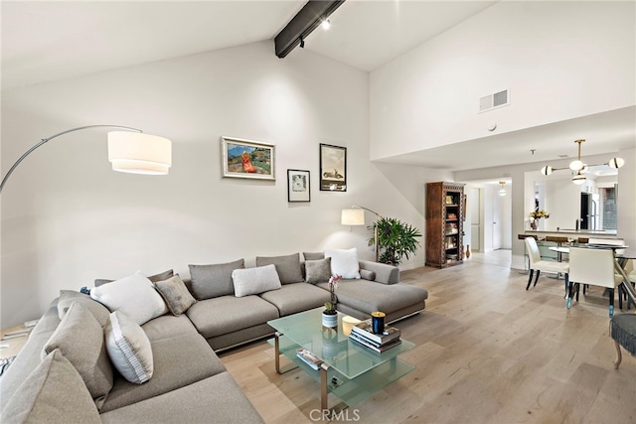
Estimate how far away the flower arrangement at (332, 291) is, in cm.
268.8
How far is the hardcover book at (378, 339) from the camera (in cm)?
218.2
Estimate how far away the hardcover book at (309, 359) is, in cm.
222.3
